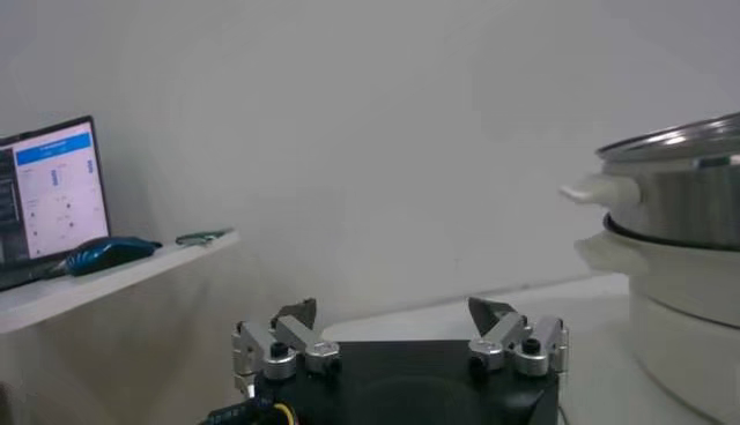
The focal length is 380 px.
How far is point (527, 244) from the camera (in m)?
0.645
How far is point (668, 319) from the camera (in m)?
0.307
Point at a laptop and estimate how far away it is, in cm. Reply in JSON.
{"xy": [52, 196], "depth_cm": 68.9}
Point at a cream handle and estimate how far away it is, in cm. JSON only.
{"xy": [609, 191], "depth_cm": 31.4}
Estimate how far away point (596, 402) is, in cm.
34.6
